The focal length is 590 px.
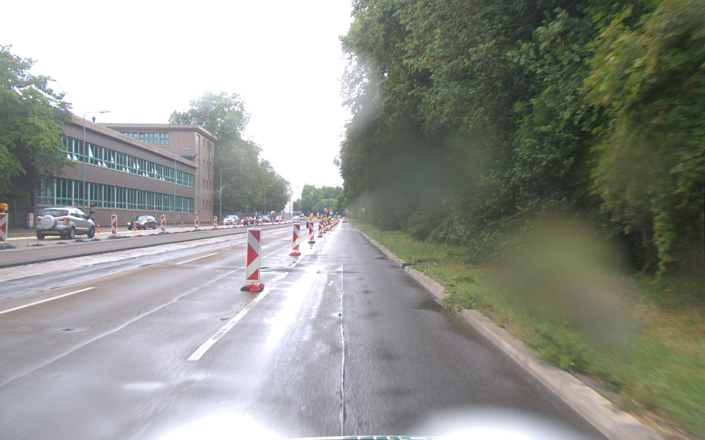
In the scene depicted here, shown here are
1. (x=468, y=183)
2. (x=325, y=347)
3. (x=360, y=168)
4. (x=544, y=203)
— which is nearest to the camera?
(x=325, y=347)

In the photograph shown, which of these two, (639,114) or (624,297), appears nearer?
(639,114)

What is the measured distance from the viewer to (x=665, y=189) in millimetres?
7522

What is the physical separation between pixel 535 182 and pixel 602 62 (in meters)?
5.54

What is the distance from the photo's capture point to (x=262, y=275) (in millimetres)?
12525

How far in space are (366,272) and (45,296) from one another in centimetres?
868

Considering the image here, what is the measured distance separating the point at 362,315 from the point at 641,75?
17.4 feet

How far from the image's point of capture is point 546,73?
13.3 m

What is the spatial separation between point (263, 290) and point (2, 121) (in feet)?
126

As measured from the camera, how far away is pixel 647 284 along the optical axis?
37.4ft

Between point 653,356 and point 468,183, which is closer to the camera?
point 653,356

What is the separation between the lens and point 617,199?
29.7 ft

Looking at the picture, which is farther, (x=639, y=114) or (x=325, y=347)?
(x=639, y=114)

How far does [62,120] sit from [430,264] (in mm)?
44850

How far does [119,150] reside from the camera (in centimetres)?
6990

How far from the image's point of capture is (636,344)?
641 centimetres

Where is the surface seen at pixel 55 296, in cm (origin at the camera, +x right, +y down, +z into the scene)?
(-555, 140, 1089)

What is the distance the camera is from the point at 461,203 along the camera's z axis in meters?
17.5

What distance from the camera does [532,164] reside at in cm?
1386

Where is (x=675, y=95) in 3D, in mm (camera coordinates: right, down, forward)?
(4039, -1465, 7551)

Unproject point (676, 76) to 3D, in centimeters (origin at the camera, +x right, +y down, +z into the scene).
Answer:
(400, -168, 743)

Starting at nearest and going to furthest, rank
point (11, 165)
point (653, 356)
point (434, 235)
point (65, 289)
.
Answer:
1. point (653, 356)
2. point (65, 289)
3. point (434, 235)
4. point (11, 165)

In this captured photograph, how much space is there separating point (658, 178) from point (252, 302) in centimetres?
681
